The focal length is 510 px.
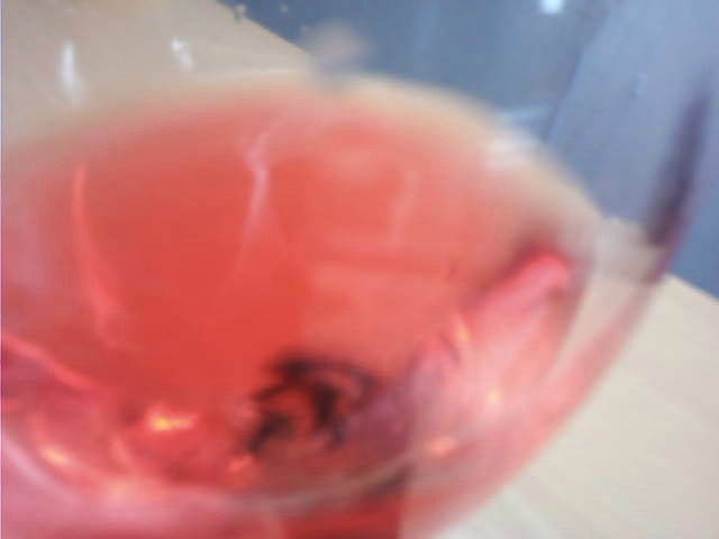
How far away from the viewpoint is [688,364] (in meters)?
0.408

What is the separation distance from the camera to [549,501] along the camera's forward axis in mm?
273

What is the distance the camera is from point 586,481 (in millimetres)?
289

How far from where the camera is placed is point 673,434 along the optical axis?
33.8cm

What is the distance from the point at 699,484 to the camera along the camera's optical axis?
0.307m

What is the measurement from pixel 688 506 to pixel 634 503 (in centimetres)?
3.6

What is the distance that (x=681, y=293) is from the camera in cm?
50.4

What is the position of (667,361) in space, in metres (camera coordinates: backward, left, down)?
(-0.404, -0.237, 0.073)

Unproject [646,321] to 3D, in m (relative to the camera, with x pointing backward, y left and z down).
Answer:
(-0.444, -0.242, 0.046)

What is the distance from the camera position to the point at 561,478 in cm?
28.7

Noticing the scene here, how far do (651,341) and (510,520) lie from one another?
23.8cm

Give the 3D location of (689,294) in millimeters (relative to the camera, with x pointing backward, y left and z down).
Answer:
(-506, -318, 26)

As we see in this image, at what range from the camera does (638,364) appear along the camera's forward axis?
1.285ft

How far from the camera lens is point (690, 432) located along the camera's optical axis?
0.343 m
